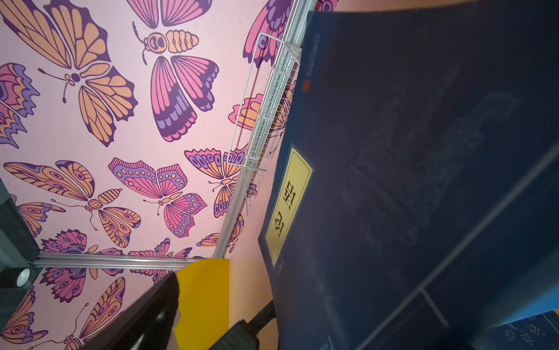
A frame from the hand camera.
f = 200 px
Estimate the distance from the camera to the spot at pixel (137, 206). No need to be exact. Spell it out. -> Twenty-three inches.
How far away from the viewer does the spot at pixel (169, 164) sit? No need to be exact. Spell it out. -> Twenty inches.
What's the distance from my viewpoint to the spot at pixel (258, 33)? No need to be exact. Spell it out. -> Fourteen inches.
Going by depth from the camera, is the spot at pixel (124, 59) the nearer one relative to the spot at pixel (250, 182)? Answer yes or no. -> Yes.
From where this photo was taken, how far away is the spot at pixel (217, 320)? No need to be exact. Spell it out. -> Fifteen inches.
